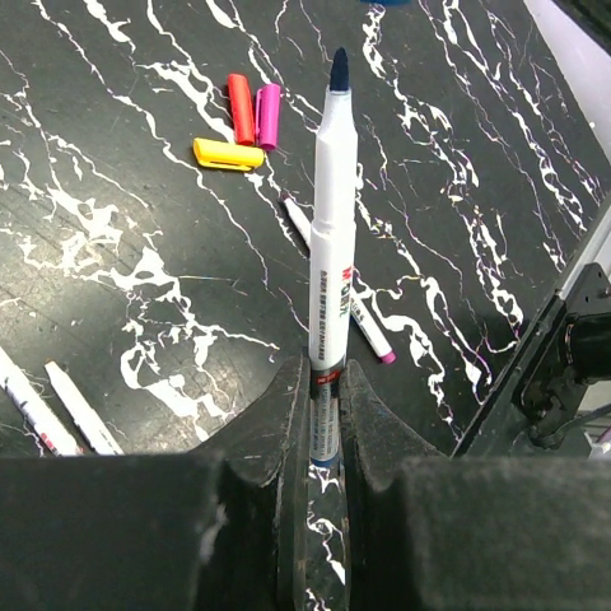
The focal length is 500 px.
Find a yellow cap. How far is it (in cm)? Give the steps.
Location: (214, 153)
Opposite edges: (193, 150), (262, 162)
Apparent span = √((262 - 193)² + (162 - 150)²) = 70 px
Real span ≈ 4.2 cm
Distance = focal length × real span / apparent span = 500 × 4.2 / 70 = 30.0 cm
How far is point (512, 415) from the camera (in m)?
0.416
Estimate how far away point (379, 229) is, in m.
0.362
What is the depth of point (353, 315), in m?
0.332
